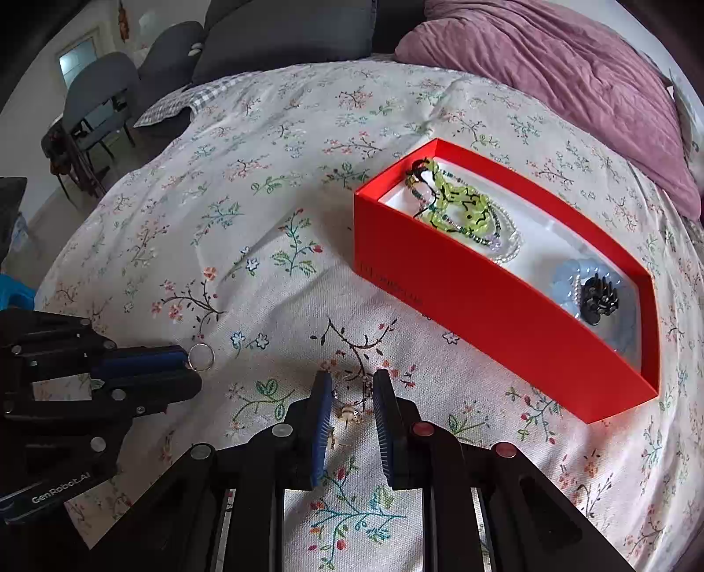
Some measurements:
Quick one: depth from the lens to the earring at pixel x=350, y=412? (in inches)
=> Close to 4.8 inches.
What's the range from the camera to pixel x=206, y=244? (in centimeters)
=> 17.0 centimeters, roughly.
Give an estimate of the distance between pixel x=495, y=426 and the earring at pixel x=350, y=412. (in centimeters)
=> Straight line: 7.2 centimeters.
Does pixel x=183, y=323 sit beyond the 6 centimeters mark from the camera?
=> yes
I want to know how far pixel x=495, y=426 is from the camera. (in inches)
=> I'd say 4.3 inches.
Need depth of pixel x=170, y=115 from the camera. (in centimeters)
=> I'd estimate 51.5 centimeters.
